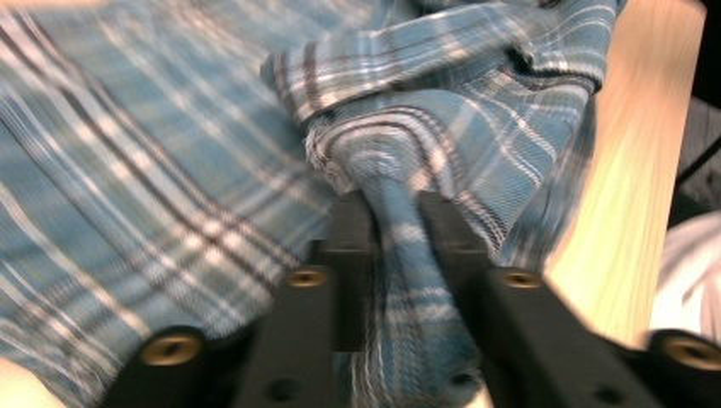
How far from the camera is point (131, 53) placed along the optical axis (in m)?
0.205

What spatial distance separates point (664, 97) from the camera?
287mm

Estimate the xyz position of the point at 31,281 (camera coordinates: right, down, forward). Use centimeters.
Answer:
(-12.7, 3.0, 14.1)

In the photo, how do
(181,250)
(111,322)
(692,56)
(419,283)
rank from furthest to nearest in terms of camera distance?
(692,56) > (181,250) > (111,322) > (419,283)

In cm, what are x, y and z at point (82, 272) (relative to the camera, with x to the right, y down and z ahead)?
(-11.3, 2.8, 14.9)

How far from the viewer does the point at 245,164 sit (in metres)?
0.186

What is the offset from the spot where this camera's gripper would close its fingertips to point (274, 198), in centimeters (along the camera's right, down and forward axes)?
(-5.1, -1.0, 6.5)

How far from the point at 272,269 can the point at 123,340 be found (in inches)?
2.30

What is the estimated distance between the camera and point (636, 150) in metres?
0.253

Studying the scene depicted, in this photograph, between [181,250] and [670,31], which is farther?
[670,31]

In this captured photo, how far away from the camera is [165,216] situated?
16.7 centimetres

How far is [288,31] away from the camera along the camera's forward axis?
24.0 cm

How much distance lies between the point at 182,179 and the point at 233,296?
0.066 metres

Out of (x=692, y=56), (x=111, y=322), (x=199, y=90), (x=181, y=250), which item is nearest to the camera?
(x=111, y=322)

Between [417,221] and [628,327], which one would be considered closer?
[417,221]

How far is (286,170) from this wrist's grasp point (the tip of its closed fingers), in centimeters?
9.1

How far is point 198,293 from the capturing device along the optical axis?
0.496 feet

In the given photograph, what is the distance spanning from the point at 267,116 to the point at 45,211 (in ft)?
0.357

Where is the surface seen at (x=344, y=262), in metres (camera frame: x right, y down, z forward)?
(-0.003, 0.013, 0.079)

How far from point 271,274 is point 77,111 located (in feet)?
0.432

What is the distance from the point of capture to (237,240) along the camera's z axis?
6.51 inches

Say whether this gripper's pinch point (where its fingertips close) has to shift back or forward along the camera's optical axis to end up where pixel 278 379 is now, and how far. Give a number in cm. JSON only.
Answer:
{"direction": "back", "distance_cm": 6.3}

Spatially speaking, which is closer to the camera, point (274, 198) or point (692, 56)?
point (274, 198)

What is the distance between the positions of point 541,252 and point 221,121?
0.181 metres

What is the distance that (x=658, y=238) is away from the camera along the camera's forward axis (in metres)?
0.213

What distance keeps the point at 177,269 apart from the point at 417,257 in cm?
11.2

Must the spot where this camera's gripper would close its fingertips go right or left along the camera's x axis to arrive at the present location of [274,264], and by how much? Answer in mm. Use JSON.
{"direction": "left", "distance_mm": 47}
